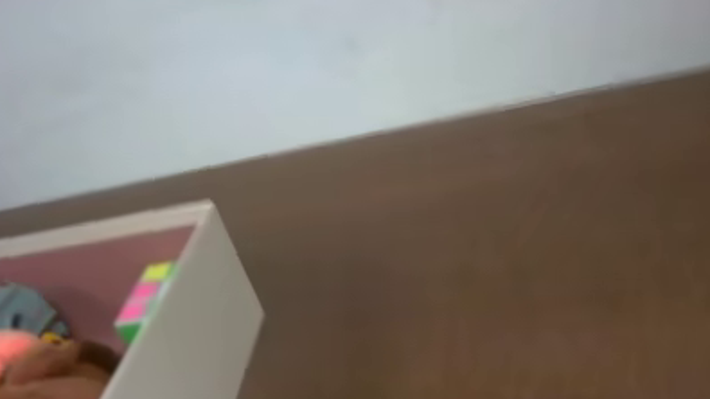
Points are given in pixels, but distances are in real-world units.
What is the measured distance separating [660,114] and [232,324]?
0.403m

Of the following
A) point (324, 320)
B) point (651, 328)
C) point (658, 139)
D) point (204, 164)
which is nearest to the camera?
point (651, 328)

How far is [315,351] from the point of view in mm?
353

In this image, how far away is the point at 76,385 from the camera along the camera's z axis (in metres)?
0.261

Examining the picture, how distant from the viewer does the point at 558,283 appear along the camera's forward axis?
35.1cm

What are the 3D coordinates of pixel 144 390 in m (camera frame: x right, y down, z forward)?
(-0.089, 0.081, 0.246)

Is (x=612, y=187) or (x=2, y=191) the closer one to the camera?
(x=612, y=187)

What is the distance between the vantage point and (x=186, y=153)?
2.134 feet

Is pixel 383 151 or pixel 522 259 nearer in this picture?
pixel 522 259

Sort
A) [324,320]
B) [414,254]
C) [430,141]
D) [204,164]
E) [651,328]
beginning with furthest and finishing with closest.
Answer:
[204,164] > [430,141] > [414,254] > [324,320] > [651,328]

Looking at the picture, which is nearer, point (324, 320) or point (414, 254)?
point (324, 320)

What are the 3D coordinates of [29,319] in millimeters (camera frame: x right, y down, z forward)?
(-200, 74, 362)

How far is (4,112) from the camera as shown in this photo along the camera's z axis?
64.2 cm

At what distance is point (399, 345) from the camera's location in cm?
33.9

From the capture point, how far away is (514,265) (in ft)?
1.237

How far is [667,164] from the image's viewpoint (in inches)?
17.05

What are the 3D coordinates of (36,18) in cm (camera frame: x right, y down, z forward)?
(-31.1, -17.6, 59.0)

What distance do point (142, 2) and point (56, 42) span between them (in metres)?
0.103

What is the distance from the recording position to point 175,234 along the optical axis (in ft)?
1.194

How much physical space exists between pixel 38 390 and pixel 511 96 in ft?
1.593

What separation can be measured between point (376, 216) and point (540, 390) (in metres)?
0.219

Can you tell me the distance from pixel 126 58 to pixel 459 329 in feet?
1.472

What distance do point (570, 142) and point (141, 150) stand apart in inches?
17.61
